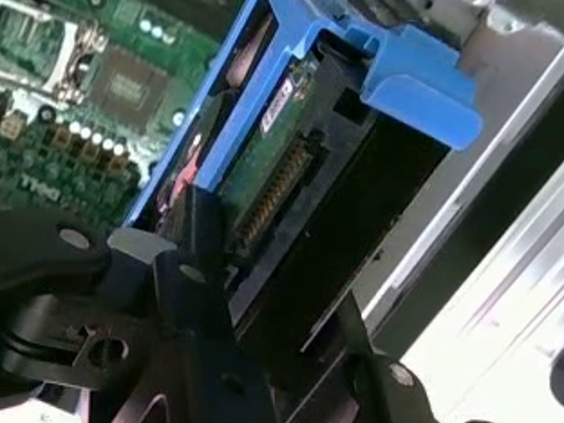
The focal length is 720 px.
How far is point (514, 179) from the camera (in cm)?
28.4
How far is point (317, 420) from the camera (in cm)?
13.3
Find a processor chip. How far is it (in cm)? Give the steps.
Position in the image: (127, 89)
Endpoints: (97, 74), (158, 105)
Span in pixels = sqrt((158 - 97)^2 + (105 - 74)^2) = 68 px
True span ≈ 4.0 cm
Depth = focal length * true span / span in pixels = 720 * 4.0 / 68 = 42.4 cm
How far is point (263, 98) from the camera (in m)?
0.147
